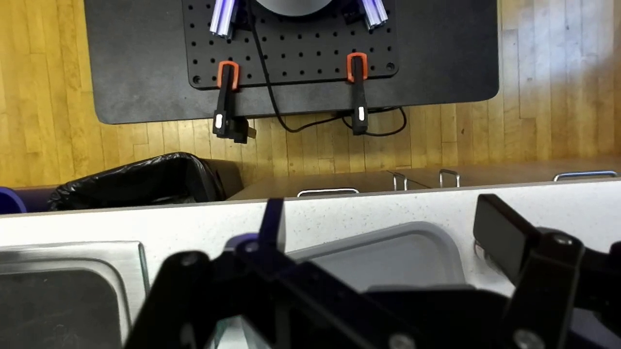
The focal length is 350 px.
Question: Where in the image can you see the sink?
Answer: 68,249

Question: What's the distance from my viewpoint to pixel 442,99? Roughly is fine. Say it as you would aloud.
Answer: Fifty-two centimetres

